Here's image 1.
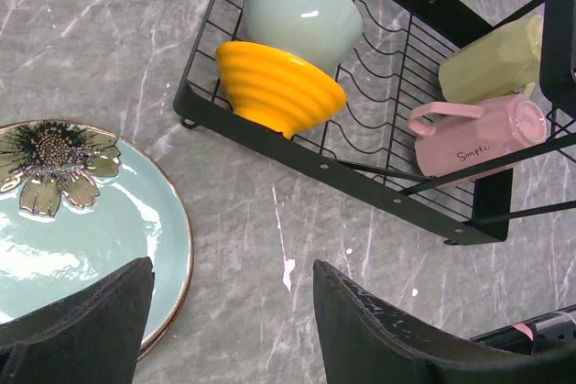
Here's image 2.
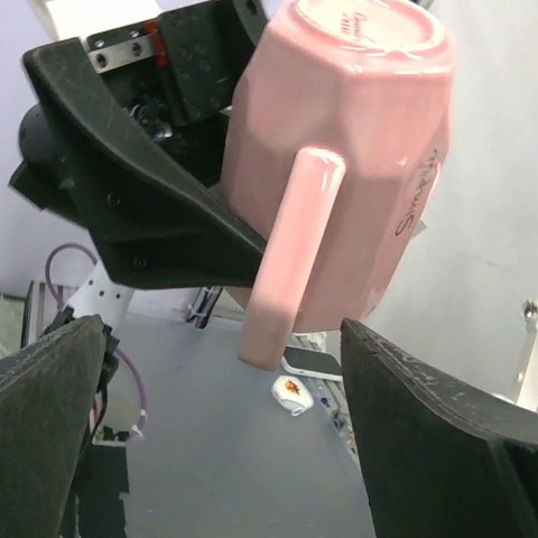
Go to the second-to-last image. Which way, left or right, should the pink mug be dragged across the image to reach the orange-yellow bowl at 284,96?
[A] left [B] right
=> [A]
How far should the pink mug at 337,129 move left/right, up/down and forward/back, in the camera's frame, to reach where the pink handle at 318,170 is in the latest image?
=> Left by 0.2 inches / down by 0.5 inches / forward by 0.1 inches
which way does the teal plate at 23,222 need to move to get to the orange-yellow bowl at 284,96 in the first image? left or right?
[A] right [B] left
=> [A]
